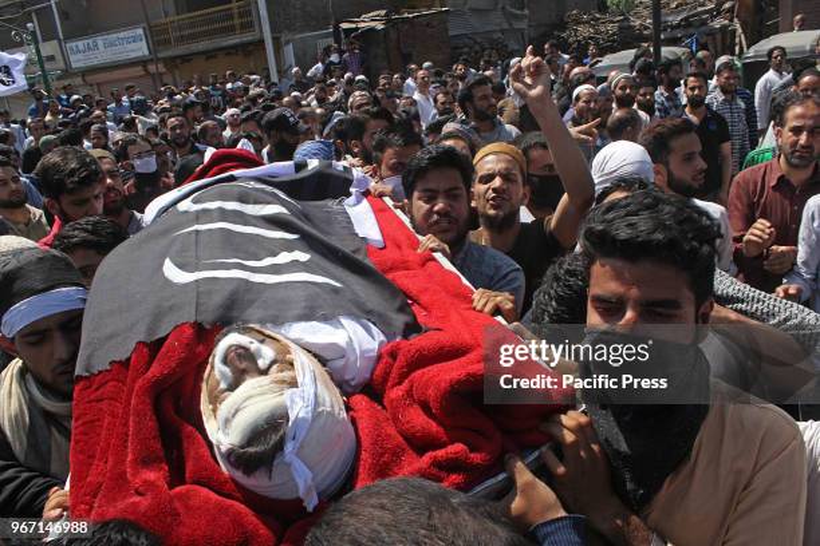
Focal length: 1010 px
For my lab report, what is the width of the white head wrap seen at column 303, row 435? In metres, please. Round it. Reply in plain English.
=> Measured across, the white head wrap seen at column 303, row 435 comes to 0.2 metres.
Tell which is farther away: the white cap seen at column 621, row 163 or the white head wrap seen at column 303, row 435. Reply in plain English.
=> Looking at the white cap seen at column 621, row 163 and the white head wrap seen at column 303, row 435, the one further back is the white cap.
